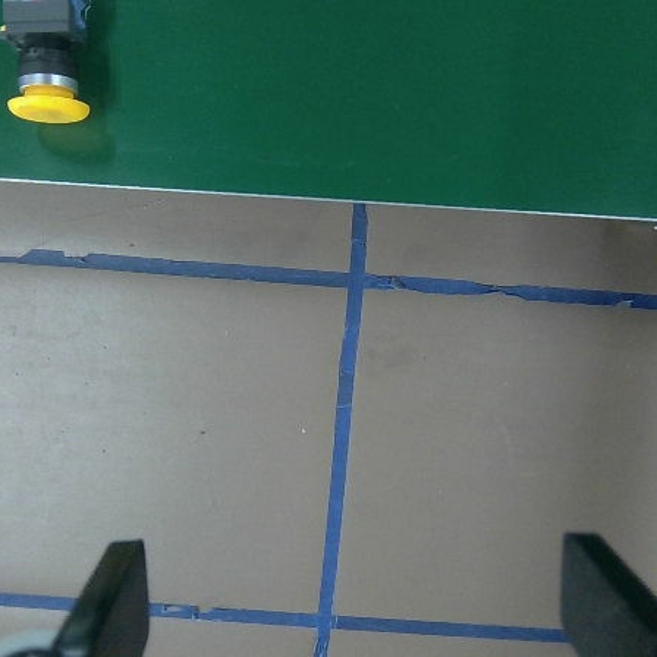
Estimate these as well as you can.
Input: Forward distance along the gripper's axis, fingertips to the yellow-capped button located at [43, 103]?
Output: 194 millimetres.
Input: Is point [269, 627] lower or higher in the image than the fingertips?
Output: Lower.
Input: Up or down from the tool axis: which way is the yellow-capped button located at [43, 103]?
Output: Up.
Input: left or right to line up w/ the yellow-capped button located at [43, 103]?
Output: Left.
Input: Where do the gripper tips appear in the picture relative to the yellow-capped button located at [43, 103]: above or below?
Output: Below.
